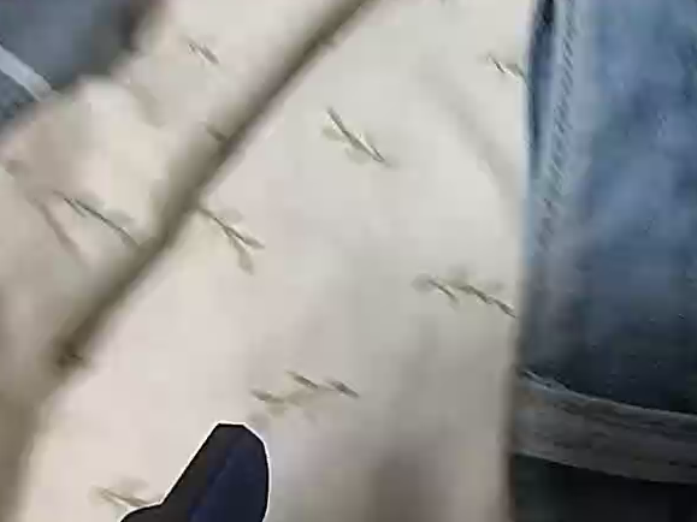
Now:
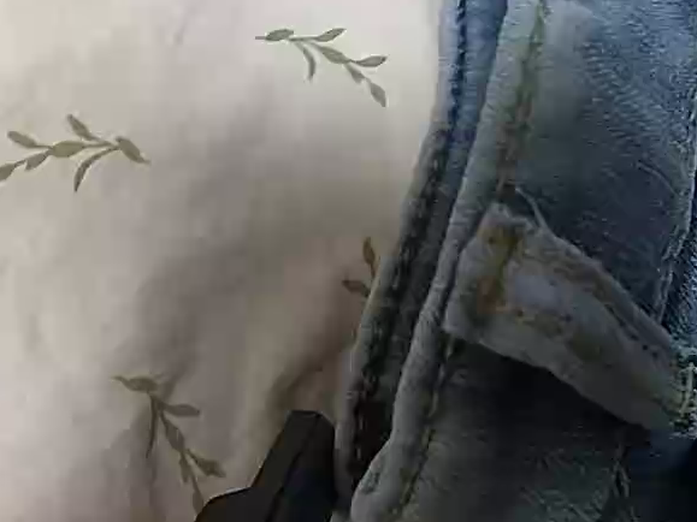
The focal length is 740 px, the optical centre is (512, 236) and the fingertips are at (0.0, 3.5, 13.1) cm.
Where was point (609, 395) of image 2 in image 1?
[658, 473]
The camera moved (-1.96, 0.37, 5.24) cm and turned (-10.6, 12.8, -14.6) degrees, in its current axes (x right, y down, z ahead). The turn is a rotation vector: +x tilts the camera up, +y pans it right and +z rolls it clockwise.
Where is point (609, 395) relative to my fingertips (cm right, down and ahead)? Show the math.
Match in image 1: (658, 473)
Lens distortion: small
Without the rotation = (658, 473) rotated by (10.6, -12.8, 14.6) degrees = (446, 335)
Parallax in x = 446 − 609 = -163 px
Pixels from centre = 446 − 512 = -66 px
Depth = (focal length × move right − pixels from centre × move ahead) ÷ parallax = (740 × (-1.96) − (-66) × 5.24) ÷ (-163) = (-1450.4 − (-345.84)) ÷ (-163) = -1104.56 ÷ (-163) = 6.8 cm
Right of the camera = (x − centre x) × depth ÷ focal length = (609 − 512) × 6.8 ÷ 740 = 0.9 cm
Down from the camera = (y − centre y) × depth ÷ focal length = (395 − 236) × 6.8 ÷ 740 = 1.5 cm
Offset = (right, down, depth) − fingertips = (0.9, 1.5, 6.8) − (0.0, 3.5, 13.1) = (0.9, -2.0, -6.3) cm
Would closing now pinch that exact spot? no
